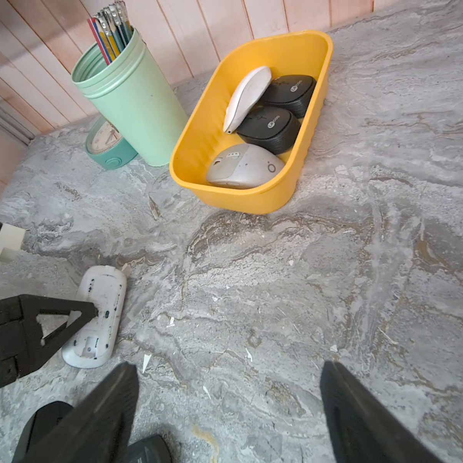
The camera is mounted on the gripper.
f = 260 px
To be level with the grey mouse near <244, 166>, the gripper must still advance 9.8 inches.
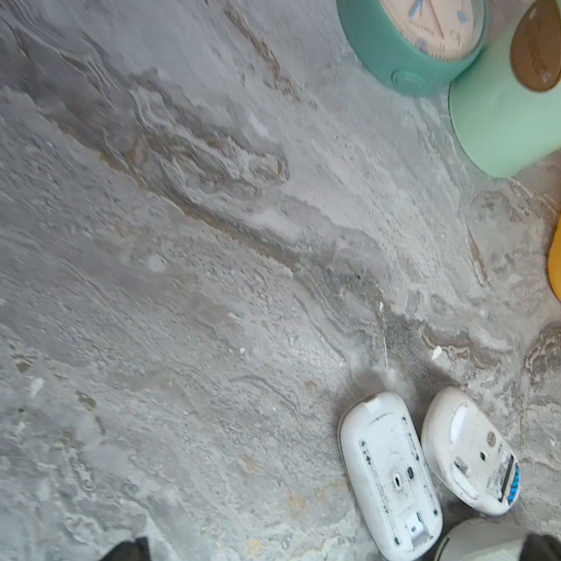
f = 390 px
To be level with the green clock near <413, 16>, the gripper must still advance 11.6 inches.
